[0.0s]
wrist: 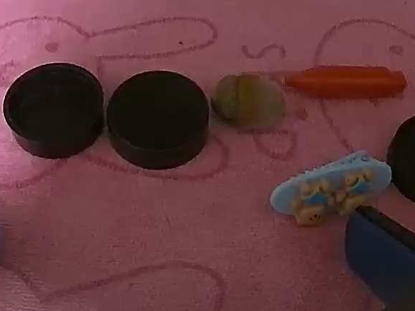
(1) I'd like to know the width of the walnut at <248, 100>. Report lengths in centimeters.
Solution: About 2.5 cm.
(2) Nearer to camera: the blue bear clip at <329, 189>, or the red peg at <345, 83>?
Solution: The blue bear clip is nearer the lens.
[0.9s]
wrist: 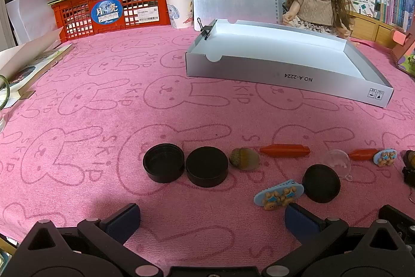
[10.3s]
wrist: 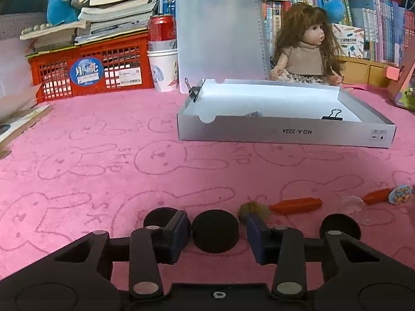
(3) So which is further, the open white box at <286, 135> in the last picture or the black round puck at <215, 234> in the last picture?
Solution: The open white box, it's more distant.
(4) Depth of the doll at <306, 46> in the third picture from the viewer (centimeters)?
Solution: About 52.6 cm from the camera.
